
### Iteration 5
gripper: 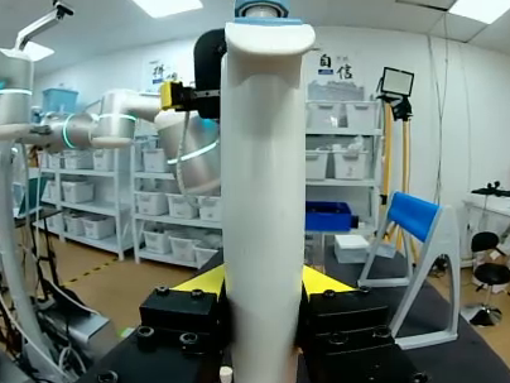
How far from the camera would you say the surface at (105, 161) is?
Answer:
about 8.4 feet
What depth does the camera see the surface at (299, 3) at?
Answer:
about 6.8 feet
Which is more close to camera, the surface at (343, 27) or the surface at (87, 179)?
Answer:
the surface at (343, 27)

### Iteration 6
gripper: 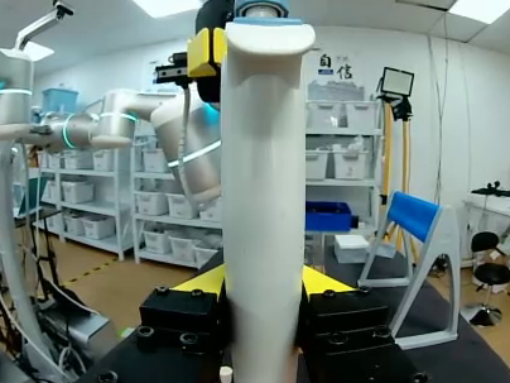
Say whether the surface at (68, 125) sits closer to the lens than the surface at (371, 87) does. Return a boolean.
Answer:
true
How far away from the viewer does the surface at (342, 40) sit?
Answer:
about 8.0 feet
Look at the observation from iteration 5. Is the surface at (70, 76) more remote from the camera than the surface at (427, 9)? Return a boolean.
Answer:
true
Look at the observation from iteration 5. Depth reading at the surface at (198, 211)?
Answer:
about 8.3 feet
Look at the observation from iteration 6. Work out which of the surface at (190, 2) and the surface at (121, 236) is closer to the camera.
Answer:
the surface at (190, 2)
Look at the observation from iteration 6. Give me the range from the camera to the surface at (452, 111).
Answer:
about 7.4 feet
